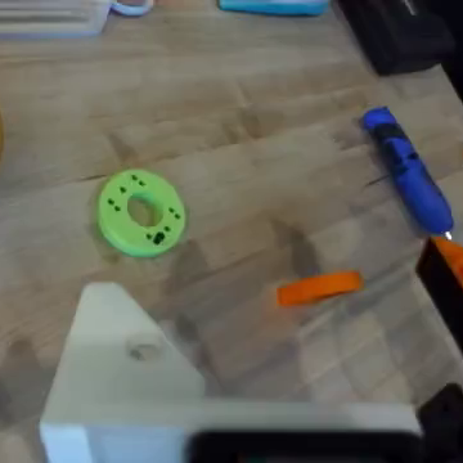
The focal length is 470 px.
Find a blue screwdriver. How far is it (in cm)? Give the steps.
Location: (419, 193)
Edge pixels: (395, 183), (423, 166)
Apparent size = sqrt((423 - 395)^2 + (183 - 166)^2) = 33 px
Physical size ≈ 4.4 cm
Depth = focal length * physical size / apparent size = 470 * 4.4 / 33 = 62.7 cm
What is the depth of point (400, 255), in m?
0.64
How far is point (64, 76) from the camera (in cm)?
49.3
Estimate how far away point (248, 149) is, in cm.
57.9
